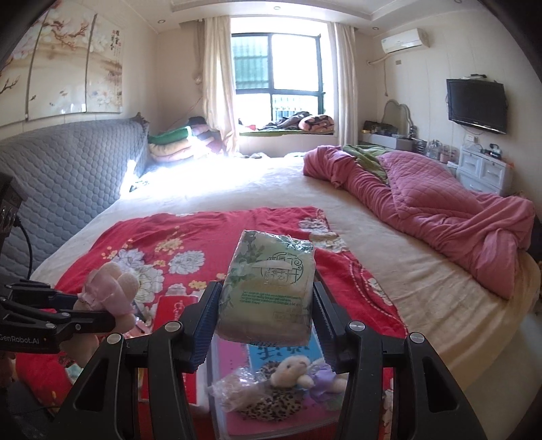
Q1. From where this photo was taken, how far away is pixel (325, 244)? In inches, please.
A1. 22.5 in.

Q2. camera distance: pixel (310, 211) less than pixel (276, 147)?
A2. Yes.

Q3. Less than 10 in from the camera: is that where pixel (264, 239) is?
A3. Yes.

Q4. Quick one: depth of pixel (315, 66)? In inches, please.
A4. 111.4 in.

